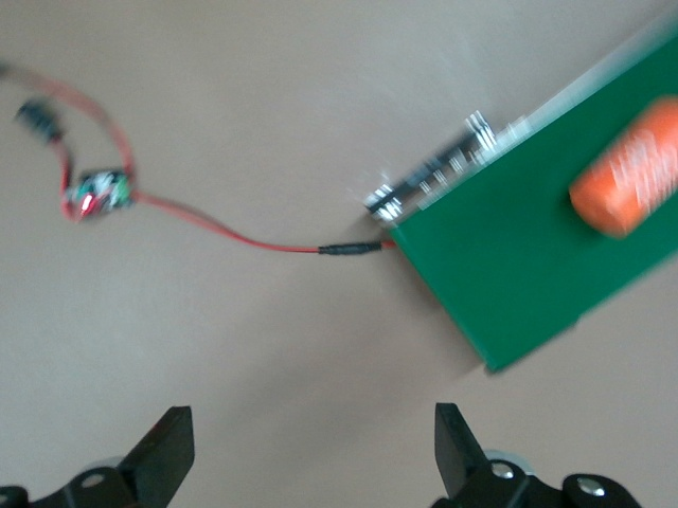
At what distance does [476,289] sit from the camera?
32.7 centimetres

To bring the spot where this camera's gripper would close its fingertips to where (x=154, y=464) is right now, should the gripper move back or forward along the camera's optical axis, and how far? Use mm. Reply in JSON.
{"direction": "back", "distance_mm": 46}

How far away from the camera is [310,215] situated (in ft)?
1.291

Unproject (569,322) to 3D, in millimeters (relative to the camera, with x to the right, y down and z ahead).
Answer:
(180, 51, 324)

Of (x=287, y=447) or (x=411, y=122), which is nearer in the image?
(x=411, y=122)

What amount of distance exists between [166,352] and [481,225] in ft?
1.087

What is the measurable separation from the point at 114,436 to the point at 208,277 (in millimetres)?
209

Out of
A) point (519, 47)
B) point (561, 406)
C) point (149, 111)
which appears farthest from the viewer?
point (561, 406)

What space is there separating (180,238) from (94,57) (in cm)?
18.4

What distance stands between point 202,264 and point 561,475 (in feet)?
1.404

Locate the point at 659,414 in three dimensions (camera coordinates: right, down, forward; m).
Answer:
(0.317, 0.156, 0.408)

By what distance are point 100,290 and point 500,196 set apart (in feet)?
1.280

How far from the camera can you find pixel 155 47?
1.232ft

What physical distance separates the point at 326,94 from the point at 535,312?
26.1cm

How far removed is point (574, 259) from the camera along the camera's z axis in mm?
317

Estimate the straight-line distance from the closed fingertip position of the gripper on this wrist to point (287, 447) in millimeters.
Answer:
304

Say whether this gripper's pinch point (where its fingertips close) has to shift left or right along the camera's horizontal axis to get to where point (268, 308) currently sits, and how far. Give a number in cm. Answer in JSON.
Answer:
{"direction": "left", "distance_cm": 6.3}

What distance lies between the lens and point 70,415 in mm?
438

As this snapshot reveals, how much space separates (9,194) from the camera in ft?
1.322

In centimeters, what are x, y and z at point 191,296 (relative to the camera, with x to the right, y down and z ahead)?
(-15.2, 3.8, 41.2)

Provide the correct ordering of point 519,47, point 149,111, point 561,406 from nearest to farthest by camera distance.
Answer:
point 519,47 → point 149,111 → point 561,406

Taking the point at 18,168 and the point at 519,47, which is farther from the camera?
the point at 18,168

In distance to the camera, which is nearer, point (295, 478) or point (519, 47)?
point (519, 47)

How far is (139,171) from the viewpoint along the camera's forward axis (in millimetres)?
394

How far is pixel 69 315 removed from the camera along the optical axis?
16.56 inches

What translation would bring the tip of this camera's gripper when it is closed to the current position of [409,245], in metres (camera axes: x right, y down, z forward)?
(0.063, -0.073, 0.161)

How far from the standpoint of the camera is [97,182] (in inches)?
15.27
